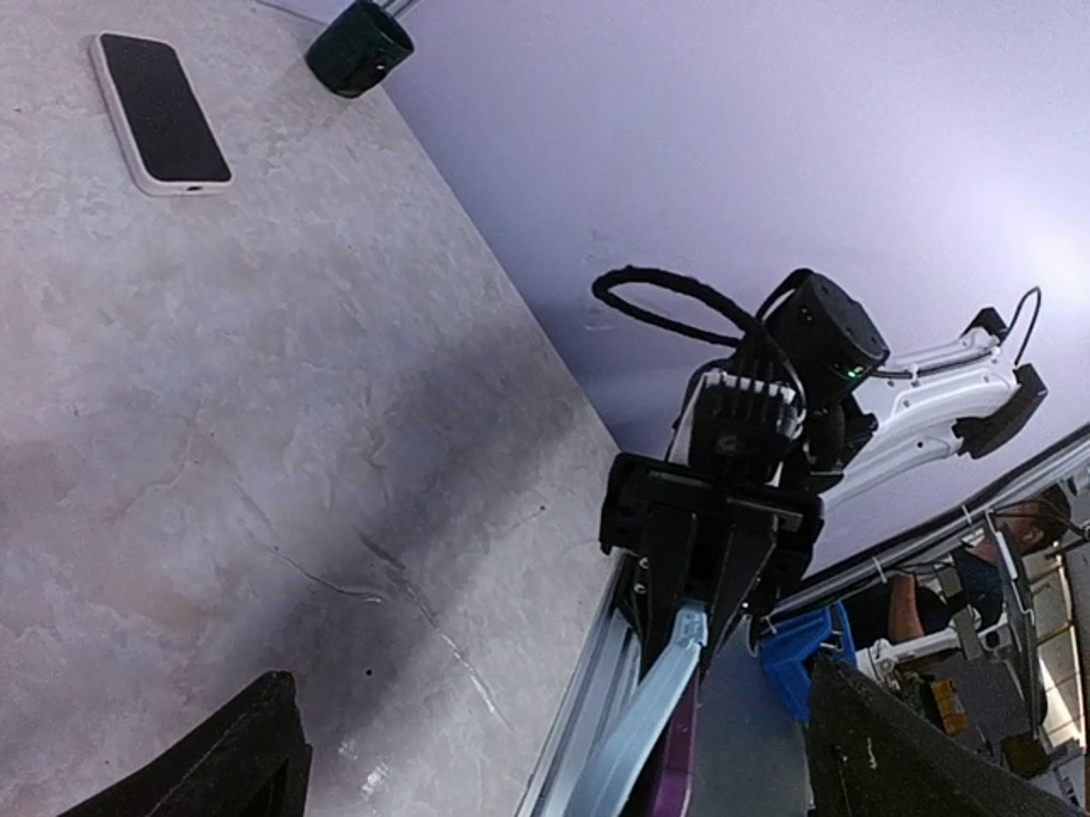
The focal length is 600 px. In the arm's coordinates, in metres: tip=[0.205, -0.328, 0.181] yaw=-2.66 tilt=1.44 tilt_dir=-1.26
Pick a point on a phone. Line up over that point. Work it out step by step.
Phone: pixel (172, 152)
Going straight down, the gripper lands at: (176, 784)
Offset right in the image ~ -0.171 m
Offset up in the image ~ 0.292 m
Image right, in the arm's axes = (cos(yaw), sin(yaw)) = (cos(-2.66), sin(-2.66)) = (-0.886, -0.463)
Image up, in the arm's axes = (-sin(yaw), cos(yaw)) = (0.463, -0.886)
Move = offset right * image right + offset up * image up = -0.171 * (-0.886, -0.463) + 0.292 * (0.463, -0.886) = (0.287, -0.180) m
Goal = tip + move = (0.205, -0.328) + (0.287, -0.180) = (0.492, -0.508) m
Distance to move = sqrt(0.287**2 + (-0.180)**2) = 0.339 m
Lined up before moving (within 0.02 m)? 0.339 >= 0.02, so no
